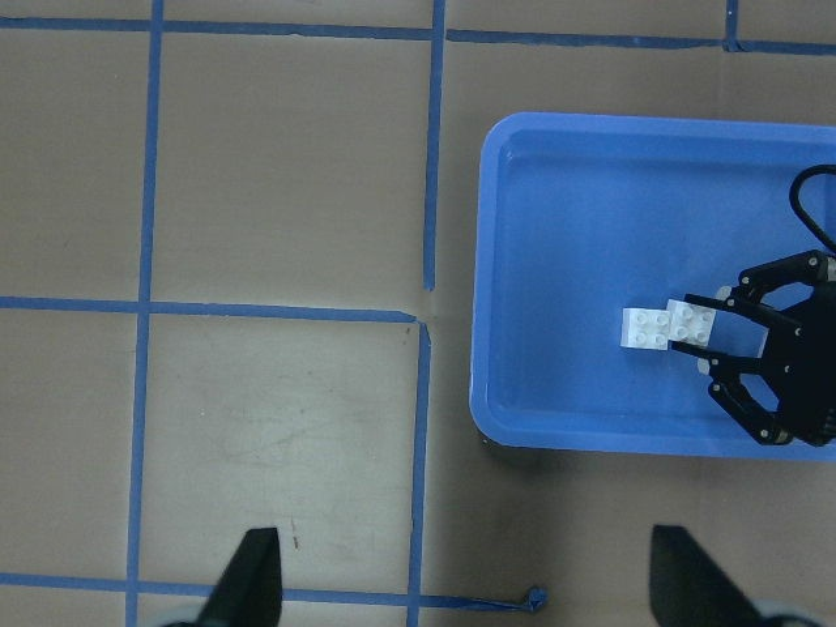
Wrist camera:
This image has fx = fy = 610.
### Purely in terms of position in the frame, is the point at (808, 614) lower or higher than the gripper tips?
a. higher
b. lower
b.

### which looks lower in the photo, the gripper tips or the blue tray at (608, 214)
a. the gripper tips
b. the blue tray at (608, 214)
a.

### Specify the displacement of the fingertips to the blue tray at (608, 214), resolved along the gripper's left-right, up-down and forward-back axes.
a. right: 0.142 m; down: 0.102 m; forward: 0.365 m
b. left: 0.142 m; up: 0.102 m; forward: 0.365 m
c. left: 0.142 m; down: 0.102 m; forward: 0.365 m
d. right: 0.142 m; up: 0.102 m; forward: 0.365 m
d.

